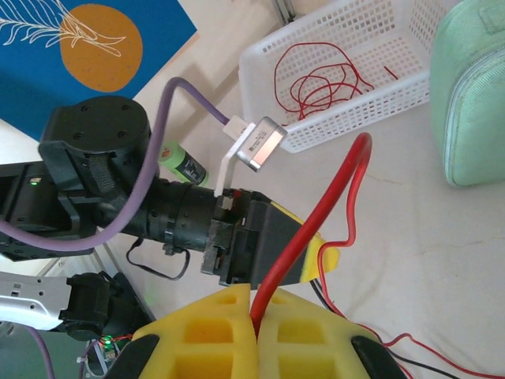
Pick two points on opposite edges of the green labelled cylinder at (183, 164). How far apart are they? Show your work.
Real span: about 4.5 cm
Edges: (175, 175), (190, 156)
Span in the image = sqrt((190 - 175)^2 + (175 - 156)^2) = 24 px
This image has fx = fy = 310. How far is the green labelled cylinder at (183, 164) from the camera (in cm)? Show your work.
Distance = focal length * real span / span in the image = 310 * 4.5 / 24 = 58.1 cm
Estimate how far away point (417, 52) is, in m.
0.550
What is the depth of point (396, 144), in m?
0.491
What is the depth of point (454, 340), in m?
0.343
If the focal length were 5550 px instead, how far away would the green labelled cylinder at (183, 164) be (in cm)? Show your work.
Distance = focal length * real span / span in the image = 5550 * 4.5 / 24 = 1040.6 cm
